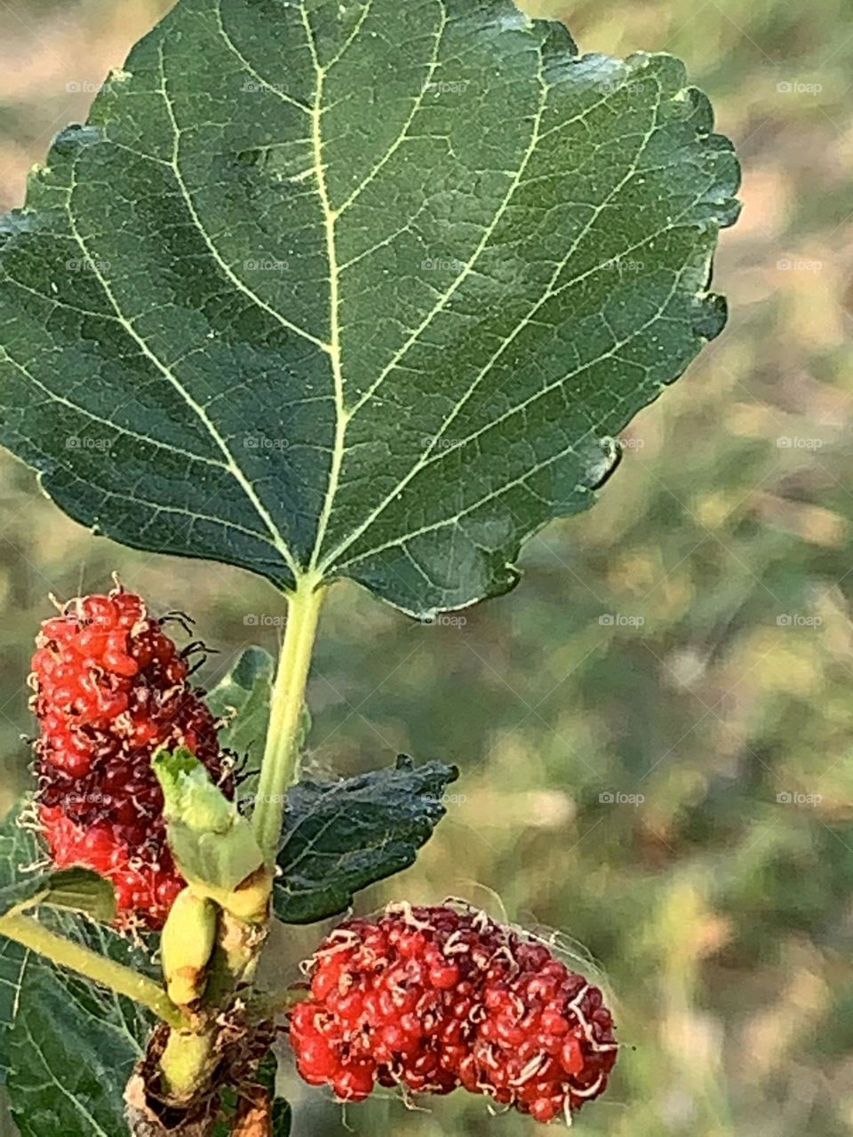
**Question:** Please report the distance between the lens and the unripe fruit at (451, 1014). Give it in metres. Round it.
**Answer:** 0.18 m

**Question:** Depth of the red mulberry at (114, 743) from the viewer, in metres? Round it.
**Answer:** 0.18 m

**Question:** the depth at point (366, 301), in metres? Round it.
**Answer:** 0.20 m

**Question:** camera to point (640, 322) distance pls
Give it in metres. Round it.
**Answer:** 0.19 m

